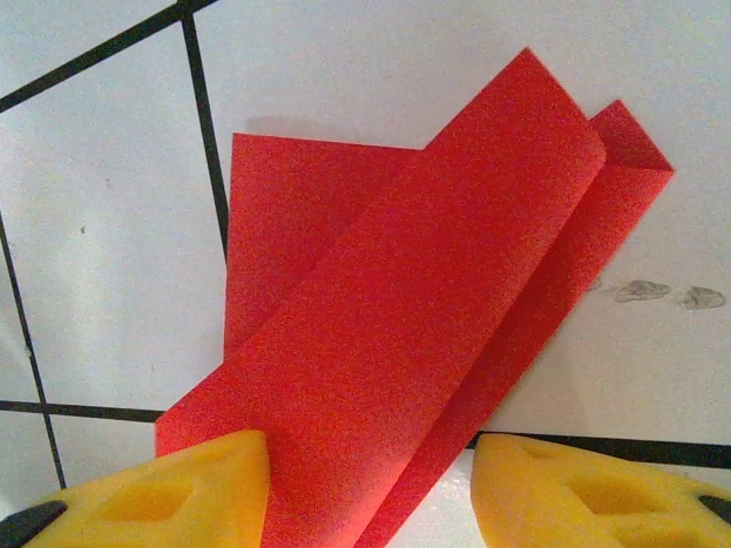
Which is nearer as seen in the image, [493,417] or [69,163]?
[493,417]

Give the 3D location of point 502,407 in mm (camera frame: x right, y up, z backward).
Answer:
(26, -25, -87)

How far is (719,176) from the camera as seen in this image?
2.64 inches

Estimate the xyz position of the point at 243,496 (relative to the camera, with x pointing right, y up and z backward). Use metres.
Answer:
(-0.021, -0.038, -0.077)

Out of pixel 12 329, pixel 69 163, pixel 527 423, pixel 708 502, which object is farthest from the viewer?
pixel 12 329

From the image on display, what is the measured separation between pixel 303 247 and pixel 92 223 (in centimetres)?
7.4

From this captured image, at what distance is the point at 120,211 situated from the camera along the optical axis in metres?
0.126

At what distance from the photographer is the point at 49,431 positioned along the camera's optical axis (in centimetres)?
16.2

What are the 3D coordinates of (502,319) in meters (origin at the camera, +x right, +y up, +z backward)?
(0.024, -0.008, -0.081)

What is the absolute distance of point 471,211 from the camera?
0.252 feet

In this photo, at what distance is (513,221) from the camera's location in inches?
2.91

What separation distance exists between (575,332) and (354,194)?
4.8cm

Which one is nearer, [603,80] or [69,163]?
[603,80]

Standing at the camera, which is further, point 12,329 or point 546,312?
point 12,329

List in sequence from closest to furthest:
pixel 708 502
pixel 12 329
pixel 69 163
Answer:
pixel 708 502 → pixel 69 163 → pixel 12 329

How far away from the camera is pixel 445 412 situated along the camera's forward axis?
0.285 ft

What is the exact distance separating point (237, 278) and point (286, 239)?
0.017 meters

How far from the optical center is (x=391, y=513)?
0.314 feet

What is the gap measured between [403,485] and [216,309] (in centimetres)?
6.1

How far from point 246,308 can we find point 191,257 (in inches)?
0.87

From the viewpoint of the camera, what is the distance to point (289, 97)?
0.319ft

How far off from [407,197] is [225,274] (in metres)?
0.053

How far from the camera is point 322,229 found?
0.096 m
